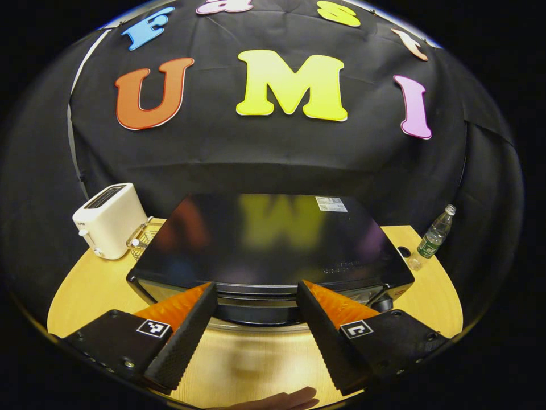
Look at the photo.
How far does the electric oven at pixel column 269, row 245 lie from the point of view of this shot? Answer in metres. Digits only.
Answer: 0.190
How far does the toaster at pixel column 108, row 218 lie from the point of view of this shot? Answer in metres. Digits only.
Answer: 0.294
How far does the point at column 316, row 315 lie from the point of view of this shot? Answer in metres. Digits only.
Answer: 0.092
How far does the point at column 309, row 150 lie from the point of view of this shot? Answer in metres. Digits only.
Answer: 0.518
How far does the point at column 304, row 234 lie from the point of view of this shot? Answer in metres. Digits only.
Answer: 0.210
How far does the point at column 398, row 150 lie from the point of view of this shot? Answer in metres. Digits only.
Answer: 0.489
